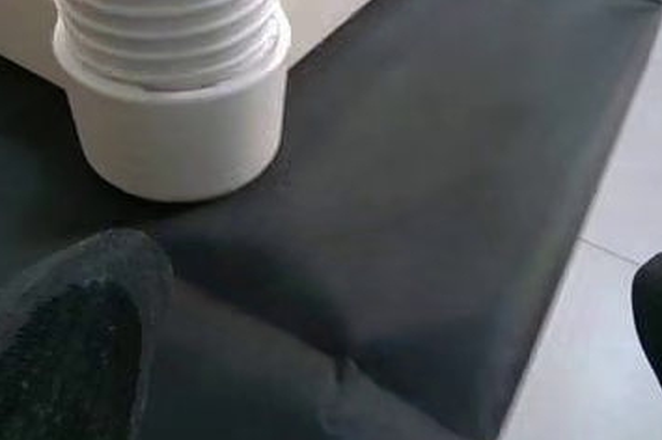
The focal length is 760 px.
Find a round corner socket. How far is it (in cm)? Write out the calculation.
Location: (198, 142)
Opposite edges: (73, 115), (282, 102)
Span in pixels = sqrt((282 - 73)**2 + (115 - 102)**2) = 209 px
Real span ~ 4.9 cm
Distance from the camera = focal length * real span / span in pixels = 760 * 4.9 / 209 = 17.8 cm
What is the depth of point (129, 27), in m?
0.153
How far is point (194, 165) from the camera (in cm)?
18.0
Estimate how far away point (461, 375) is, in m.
0.163
